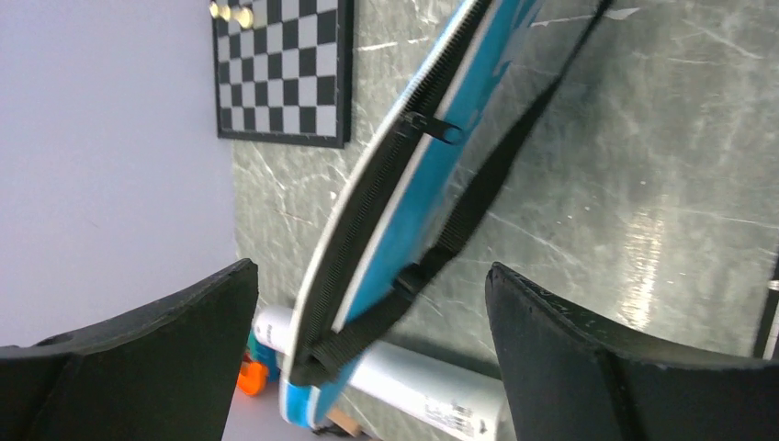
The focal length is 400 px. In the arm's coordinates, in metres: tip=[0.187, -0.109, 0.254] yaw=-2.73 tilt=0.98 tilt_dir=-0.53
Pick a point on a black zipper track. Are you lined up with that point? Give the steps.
Black zipper track: pixel (374, 188)
Spot straight below the gripper: (575, 211)
Gap right in the image: about -0.031 m
Gap up in the image: about 0.027 m
Image right, in the arm's axes = (cos(yaw), sin(yaw)) = (cos(-2.73), sin(-2.73)) = (-0.916, -0.400)
Image up, in the arm's axes = (-sin(yaw), cos(yaw)) = (0.400, -0.916)
Move = gap right * image right + gap up * image up = -0.031 * (-0.916, -0.400) + 0.027 * (0.400, -0.916) = (0.039, -0.012) m
Goal = tip + move = (0.187, -0.109) + (0.039, -0.012) = (0.226, -0.121) m
Length of the move = sqrt(0.039^2 + (-0.012)^2) = 0.041 m
Lined up (within 0.02 m)? 0.041 >= 0.02, so no
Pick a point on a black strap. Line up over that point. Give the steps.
Black strap: pixel (344, 344)
Spot straight below the gripper: (575, 211)
Gap right in the image: about -0.055 m
Gap up in the image: about -0.060 m
Image right, in the arm's axes = (cos(yaw), sin(yaw)) = (cos(-2.73), sin(-2.73)) = (-0.916, -0.400)
Image up, in the arm's axes = (-sin(yaw), cos(yaw)) = (0.400, -0.916)
Move = gap right * image right + gap up * image up = -0.055 * (-0.916, -0.400) + (-0.060) * (0.400, -0.916) = (0.026, 0.077) m
Goal = tip + move = (0.187, -0.109) + (0.026, 0.077) = (0.213, -0.032) m
Length of the move = sqrt(0.026^2 + 0.077^2) = 0.081 m
Already lined up (within 0.02 m)? 0.081 >= 0.02, so no
